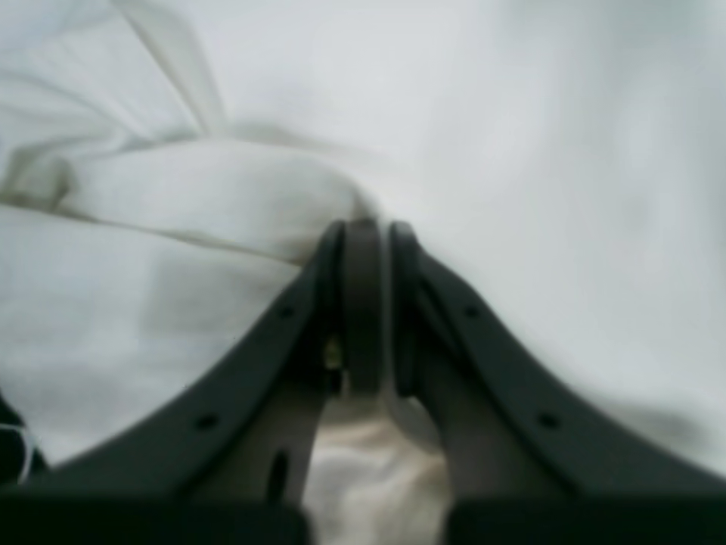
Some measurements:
[request] How far apart are the surface at (x=36, y=88) and the surface at (x=463, y=339) in real space, point to point?
[reply] About 16.4 cm
[request] What's the range from the camera to the surface at (x=653, y=76)?
[reply] About 11.4 cm
[request] Tell me the distance from the camera to the surface at (x=79, y=79).
[reply] About 14.2 cm
[request] I'd like the distance from the camera to the surface at (x=414, y=298).
[reply] About 9.3 cm
[request] Distance between the surface at (x=414, y=298) and the surface at (x=251, y=222) please
[reply] About 6.3 cm
[request] How far from the camera would you say the surface at (x=463, y=339) is?
[reply] About 7.6 cm
[request] I want to know how far the surface at (x=251, y=222) is from the camera.
[reply] About 13.1 cm
